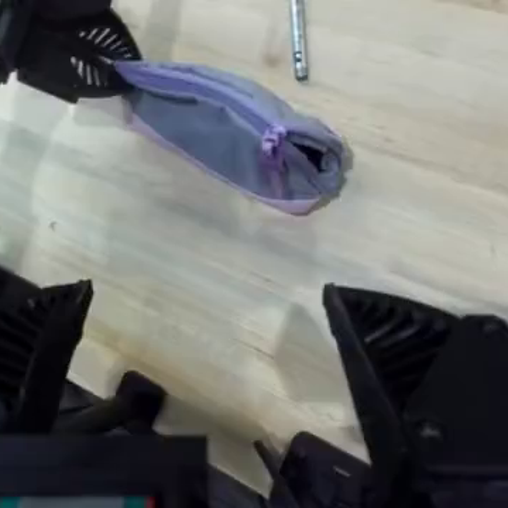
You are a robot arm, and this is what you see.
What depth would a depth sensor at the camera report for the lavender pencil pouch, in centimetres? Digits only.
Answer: 38.0
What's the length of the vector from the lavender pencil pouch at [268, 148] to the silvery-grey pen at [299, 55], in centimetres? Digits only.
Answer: 13.5
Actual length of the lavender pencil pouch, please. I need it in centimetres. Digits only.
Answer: 21.4
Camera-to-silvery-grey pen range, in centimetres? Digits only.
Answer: 46.3
